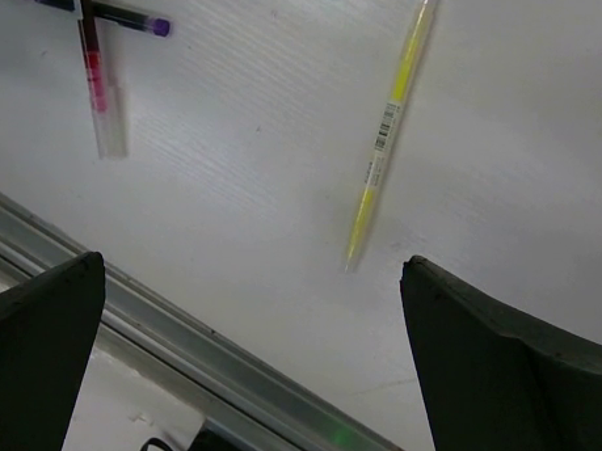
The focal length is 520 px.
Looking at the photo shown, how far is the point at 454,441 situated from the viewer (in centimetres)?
11.1

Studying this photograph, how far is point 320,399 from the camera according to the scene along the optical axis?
0.340m

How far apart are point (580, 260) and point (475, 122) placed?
3.47 inches

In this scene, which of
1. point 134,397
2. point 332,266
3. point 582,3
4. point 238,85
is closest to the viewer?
point 582,3

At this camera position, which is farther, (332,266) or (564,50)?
(332,266)

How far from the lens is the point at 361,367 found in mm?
323

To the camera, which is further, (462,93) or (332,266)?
(332,266)

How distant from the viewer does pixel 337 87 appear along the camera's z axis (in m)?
0.266

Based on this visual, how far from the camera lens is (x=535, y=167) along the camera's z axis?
0.257 m

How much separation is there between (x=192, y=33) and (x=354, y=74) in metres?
0.093

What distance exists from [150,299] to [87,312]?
0.220 m

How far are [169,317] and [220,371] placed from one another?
0.166 feet

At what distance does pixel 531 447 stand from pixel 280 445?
31.5cm

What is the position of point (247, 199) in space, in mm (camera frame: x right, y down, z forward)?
(-32, -15, 302)

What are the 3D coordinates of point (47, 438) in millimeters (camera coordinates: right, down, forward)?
(-56, 47, 112)

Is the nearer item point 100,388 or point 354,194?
point 354,194

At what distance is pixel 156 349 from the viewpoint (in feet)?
1.188

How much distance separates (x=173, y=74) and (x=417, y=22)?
13.5 centimetres

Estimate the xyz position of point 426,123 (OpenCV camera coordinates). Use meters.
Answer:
(0.063, -0.052, 0.262)

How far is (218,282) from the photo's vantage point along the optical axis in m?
0.328

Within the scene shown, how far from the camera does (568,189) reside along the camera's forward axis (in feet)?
0.843

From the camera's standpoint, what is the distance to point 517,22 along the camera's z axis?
0.776ft

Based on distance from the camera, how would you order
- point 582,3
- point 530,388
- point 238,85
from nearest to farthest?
point 530,388
point 582,3
point 238,85
